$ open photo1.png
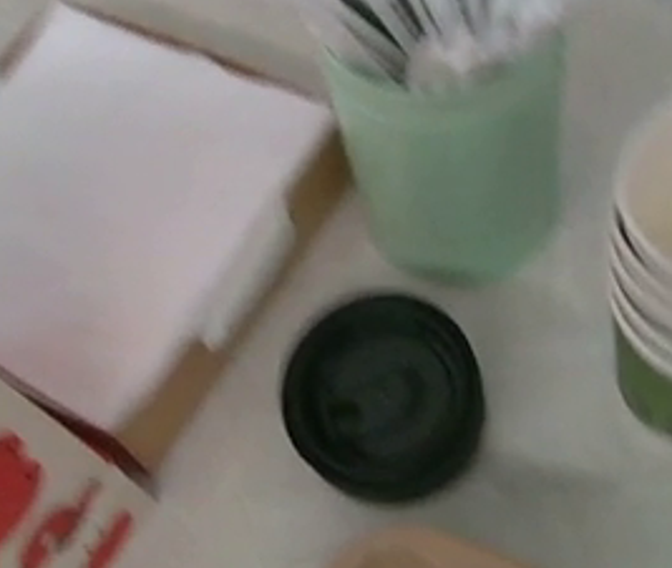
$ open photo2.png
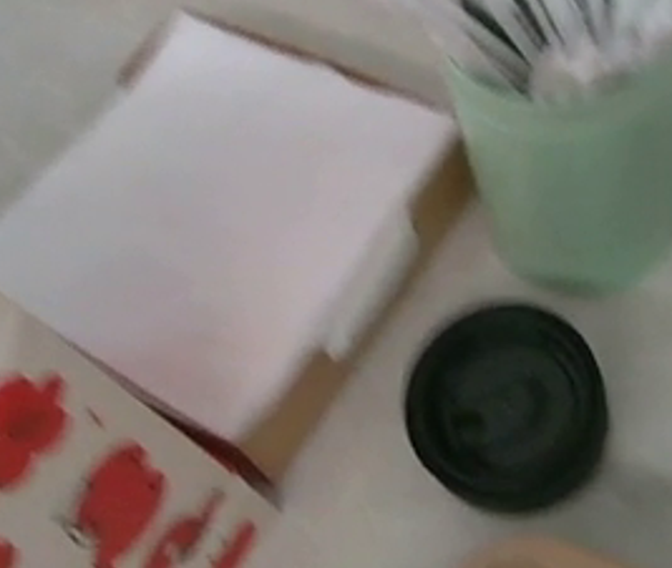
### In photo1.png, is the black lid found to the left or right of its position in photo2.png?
Left

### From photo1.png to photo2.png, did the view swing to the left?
Yes

